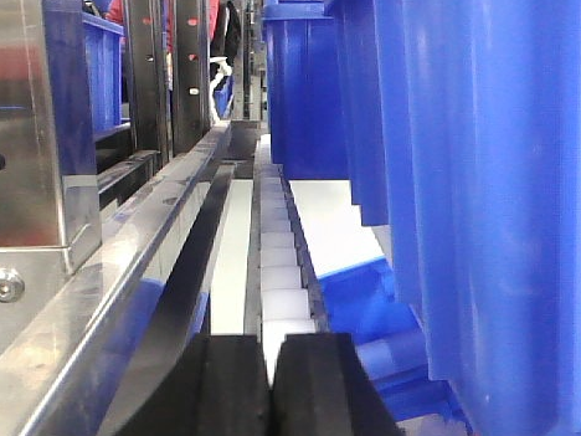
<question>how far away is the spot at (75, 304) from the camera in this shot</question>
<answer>About 239 mm</answer>
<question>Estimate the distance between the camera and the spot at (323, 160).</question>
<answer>About 712 mm</answer>
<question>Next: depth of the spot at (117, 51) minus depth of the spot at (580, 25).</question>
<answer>About 739 mm</answer>
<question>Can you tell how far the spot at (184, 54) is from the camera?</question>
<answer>About 900 mm</answer>
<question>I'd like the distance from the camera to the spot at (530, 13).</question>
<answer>About 163 mm</answer>
